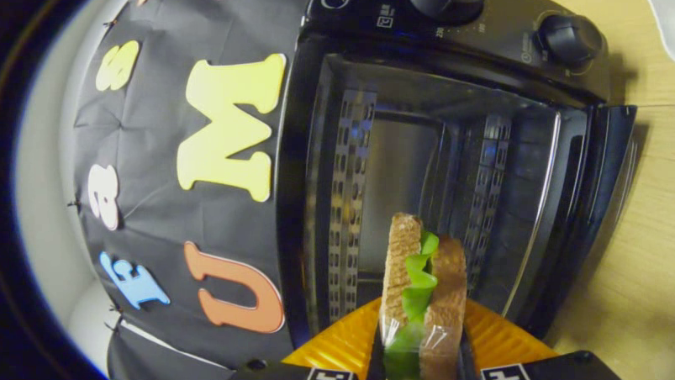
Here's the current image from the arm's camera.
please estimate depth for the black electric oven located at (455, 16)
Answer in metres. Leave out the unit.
0.085
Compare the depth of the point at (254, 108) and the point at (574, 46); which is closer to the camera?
point at (574, 46)
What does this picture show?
A gripper is holding a sandwich up to an open black toaster oven, next to a black backdrop with colorful letters on it.
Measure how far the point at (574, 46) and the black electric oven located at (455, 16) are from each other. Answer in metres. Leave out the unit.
0.063
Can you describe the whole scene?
A gripper with orange fingers holds a sandwich with green lettuce in front of a black toaster oven whose door is open. The oven sits on a light wooden surface, and its inside looks empty. Beside it is a black covering decorated with colorful letters, including a yellow M and an orange U.
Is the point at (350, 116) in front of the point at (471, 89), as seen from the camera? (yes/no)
No
